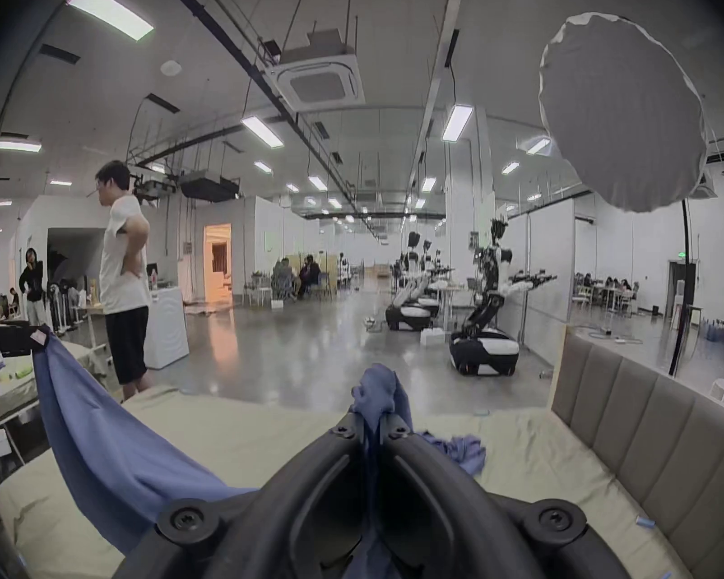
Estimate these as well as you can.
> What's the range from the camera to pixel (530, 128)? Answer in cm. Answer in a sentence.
The estimated depth of pixel (530, 128) from the camera is 520.4 centimeters.
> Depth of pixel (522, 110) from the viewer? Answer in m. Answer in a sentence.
In this image, the depth of pixel (522, 110) is roughly 4.574 meters.
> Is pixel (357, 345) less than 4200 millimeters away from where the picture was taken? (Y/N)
Y.
